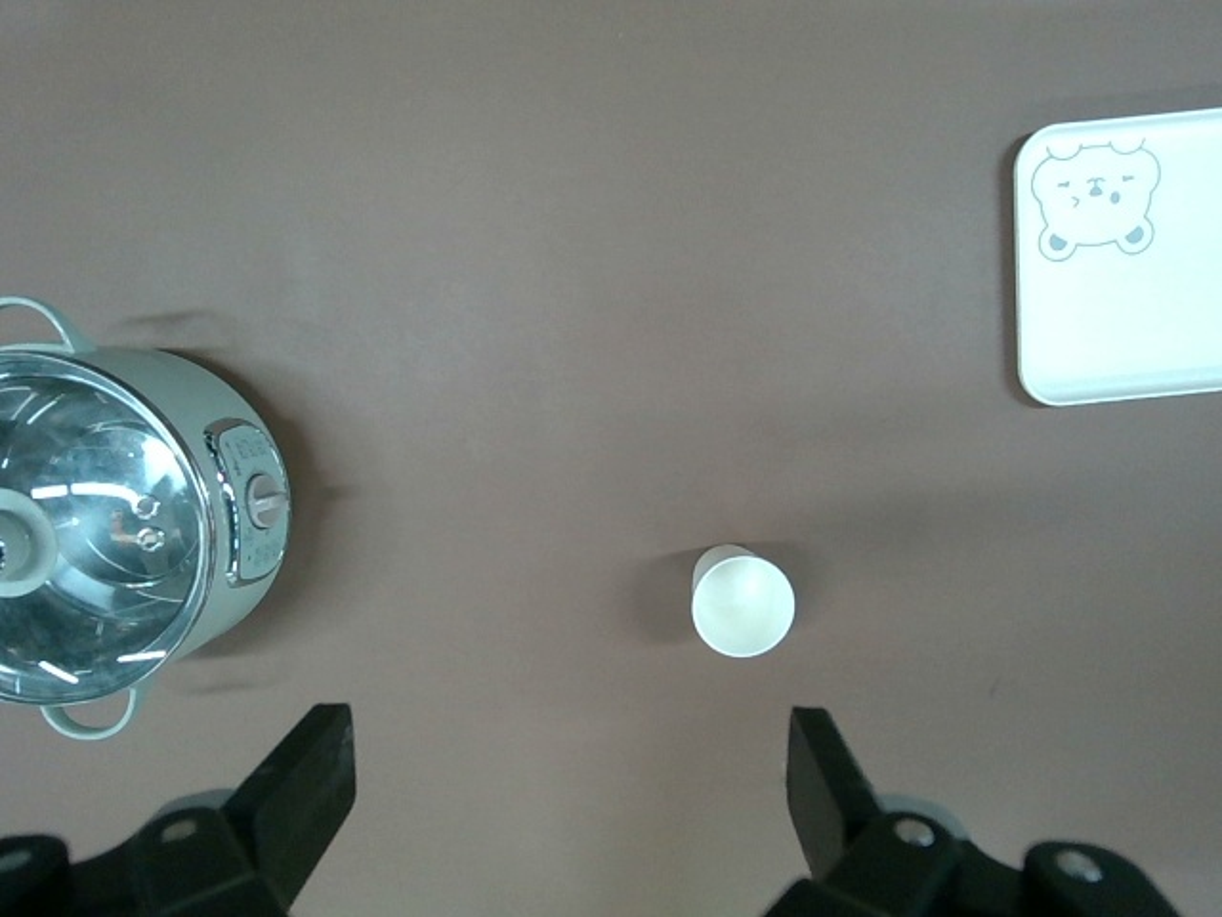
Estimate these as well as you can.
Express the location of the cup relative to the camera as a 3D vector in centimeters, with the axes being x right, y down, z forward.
9.1, 9.3, 55.2
